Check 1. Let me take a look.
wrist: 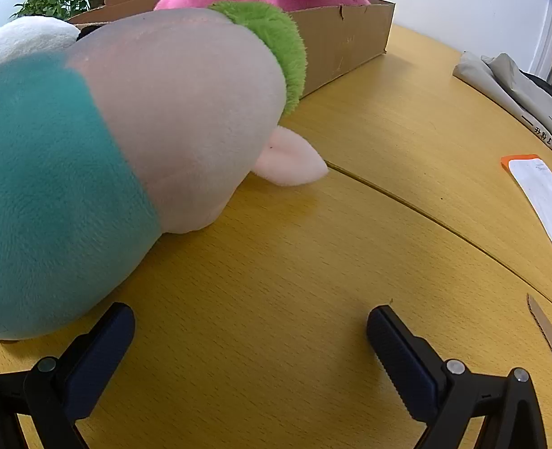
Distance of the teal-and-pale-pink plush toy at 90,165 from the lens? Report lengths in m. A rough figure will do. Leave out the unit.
0.06

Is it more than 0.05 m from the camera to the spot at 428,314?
Yes

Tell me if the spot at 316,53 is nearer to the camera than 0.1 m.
No

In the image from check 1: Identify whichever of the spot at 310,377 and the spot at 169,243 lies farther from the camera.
spot at 169,243

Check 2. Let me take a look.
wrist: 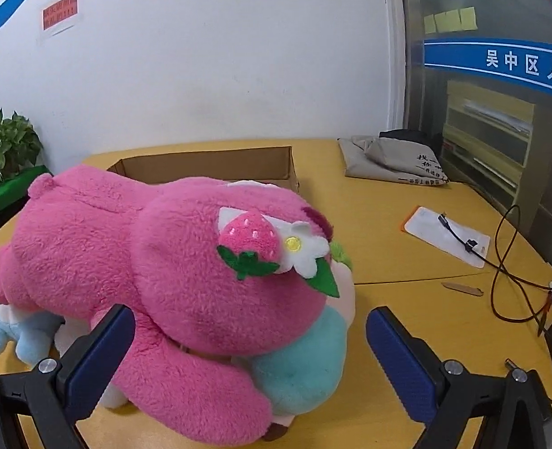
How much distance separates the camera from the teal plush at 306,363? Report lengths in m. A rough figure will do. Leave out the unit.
0.18

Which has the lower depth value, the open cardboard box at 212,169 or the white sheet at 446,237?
white sheet

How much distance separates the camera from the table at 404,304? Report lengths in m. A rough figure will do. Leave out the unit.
0.33

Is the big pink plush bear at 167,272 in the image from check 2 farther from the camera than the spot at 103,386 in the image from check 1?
Yes

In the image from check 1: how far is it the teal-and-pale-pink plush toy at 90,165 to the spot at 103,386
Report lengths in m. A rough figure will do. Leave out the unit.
0.07

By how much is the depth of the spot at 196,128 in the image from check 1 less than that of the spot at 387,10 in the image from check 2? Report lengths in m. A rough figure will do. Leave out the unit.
0.68

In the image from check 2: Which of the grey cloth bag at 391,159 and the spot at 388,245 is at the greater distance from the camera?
grey cloth bag at 391,159

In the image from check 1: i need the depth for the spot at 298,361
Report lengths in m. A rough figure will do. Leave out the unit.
0.10

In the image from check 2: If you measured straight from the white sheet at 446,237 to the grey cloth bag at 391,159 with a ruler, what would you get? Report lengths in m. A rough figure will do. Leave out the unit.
0.32

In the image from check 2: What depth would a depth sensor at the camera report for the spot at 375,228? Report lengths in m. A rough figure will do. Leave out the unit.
0.48

